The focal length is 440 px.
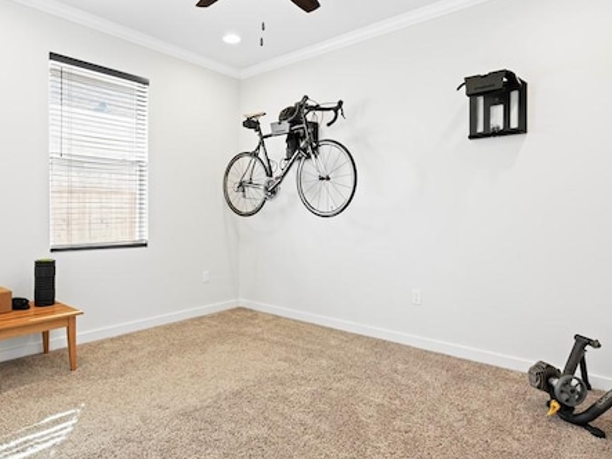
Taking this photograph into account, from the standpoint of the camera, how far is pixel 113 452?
2.01m

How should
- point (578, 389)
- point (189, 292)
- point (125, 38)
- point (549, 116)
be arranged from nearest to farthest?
1. point (578, 389)
2. point (549, 116)
3. point (125, 38)
4. point (189, 292)

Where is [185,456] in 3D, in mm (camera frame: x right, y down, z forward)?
(-554, 1035, 2021)

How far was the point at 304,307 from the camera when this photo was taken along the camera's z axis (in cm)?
451

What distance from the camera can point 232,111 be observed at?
489cm

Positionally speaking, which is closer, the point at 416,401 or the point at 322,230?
the point at 416,401

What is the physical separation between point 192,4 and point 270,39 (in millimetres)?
903

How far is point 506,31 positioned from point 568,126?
0.82 m

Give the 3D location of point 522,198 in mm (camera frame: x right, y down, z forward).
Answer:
(1495, -224, 3293)

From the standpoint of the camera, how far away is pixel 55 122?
3344 millimetres

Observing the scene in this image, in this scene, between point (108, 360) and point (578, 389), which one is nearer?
point (578, 389)

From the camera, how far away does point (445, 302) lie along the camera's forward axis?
3668mm

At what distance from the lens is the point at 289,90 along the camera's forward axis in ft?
14.9

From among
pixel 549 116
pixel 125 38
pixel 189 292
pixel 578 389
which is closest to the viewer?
pixel 578 389

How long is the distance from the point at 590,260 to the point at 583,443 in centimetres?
119

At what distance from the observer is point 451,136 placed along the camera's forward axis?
3.58 m

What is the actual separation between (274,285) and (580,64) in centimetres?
317

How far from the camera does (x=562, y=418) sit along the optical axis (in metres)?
2.59

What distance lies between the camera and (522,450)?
89.5 inches

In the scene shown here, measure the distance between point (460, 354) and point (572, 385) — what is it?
1.06 metres

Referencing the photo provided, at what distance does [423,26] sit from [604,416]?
293 cm

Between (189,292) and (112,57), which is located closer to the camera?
(112,57)

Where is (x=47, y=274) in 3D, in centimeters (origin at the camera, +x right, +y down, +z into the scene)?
(-185, 32, 300)
